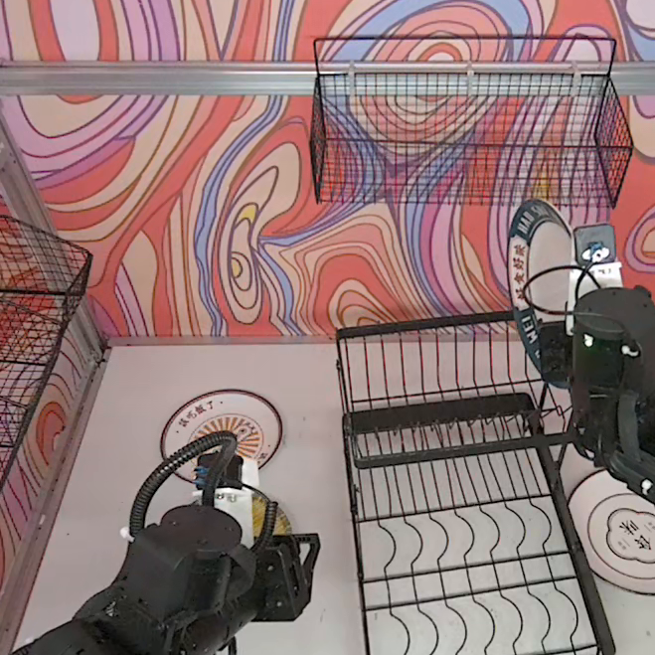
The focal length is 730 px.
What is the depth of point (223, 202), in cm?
107.4
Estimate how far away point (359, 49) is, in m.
0.91
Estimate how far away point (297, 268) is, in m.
1.17
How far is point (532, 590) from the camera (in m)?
0.92
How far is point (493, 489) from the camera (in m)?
1.01
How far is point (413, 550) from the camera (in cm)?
95.9
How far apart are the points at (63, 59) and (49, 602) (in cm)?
68.7
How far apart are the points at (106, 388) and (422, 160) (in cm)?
61.6
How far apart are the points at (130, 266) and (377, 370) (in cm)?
50.3
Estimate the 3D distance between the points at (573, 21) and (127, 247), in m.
0.71
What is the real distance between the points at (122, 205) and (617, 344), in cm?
84.2
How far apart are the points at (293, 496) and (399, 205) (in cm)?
45.8
